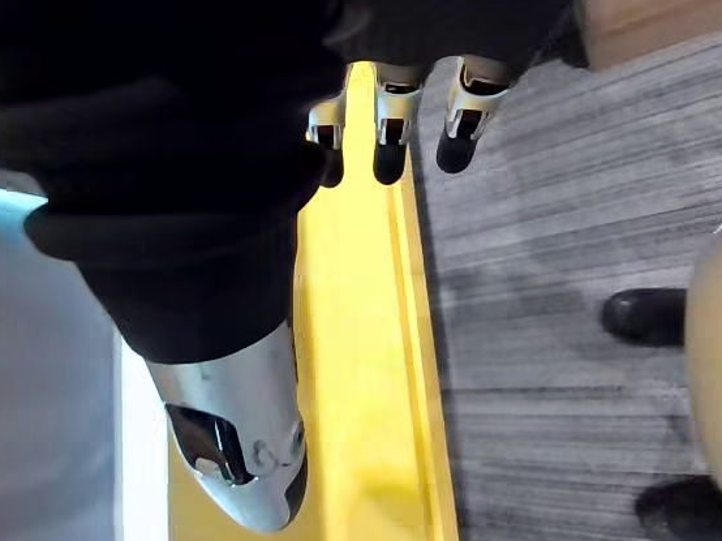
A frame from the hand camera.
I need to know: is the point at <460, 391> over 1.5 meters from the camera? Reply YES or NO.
NO.
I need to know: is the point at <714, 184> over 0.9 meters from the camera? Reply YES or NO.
NO.
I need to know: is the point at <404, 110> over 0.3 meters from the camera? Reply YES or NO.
NO.
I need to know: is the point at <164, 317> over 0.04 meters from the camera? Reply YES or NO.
YES.
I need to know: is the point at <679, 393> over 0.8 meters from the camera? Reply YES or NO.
NO.
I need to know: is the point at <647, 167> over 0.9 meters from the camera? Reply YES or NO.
NO.
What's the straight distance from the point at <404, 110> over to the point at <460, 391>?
0.537 meters.
